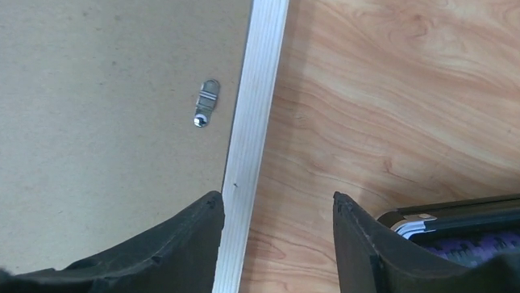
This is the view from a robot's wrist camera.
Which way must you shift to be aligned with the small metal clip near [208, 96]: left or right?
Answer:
For the small metal clip near [208, 96], it's left.
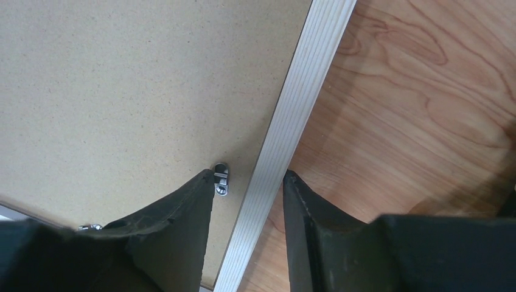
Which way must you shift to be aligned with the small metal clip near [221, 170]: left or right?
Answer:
For the small metal clip near [221, 170], it's left.
